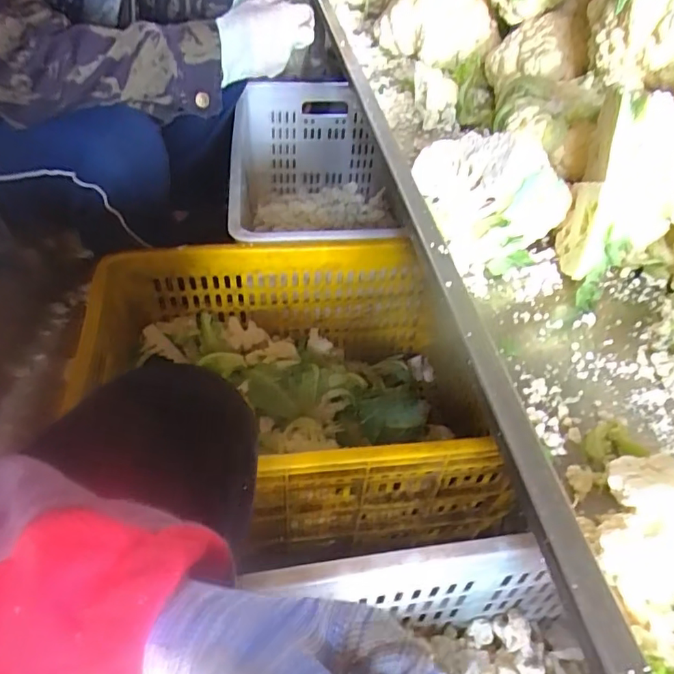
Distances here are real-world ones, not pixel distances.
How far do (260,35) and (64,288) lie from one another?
0.635m

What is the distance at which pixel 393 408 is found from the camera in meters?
0.749

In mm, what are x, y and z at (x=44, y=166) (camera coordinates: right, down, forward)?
(-340, -198, 625)

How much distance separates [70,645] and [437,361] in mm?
754

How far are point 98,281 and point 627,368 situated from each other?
0.632 meters

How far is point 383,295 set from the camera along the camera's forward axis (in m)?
0.826

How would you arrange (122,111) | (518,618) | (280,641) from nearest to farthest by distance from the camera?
(280,641), (518,618), (122,111)

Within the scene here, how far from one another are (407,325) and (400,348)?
49 mm

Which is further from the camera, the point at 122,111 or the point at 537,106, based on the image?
the point at 122,111

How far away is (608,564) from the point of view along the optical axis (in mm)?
287

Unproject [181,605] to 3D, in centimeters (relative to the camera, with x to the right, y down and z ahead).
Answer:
(-5.6, 9.6, 19.2)

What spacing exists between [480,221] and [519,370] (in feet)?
0.516

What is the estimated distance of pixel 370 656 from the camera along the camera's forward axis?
0.178 meters

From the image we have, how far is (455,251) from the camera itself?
504 millimetres

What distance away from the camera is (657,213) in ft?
1.484

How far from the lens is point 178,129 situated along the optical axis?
2.188 feet

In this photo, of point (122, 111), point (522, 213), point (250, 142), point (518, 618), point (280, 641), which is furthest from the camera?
point (250, 142)

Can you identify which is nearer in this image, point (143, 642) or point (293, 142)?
point (143, 642)

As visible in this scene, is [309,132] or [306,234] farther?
[309,132]

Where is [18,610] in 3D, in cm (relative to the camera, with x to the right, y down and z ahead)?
(-11.7, 10.1, 19.8)

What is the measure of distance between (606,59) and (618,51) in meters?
0.013

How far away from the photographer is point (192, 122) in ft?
2.140

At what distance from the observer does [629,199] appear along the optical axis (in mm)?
448
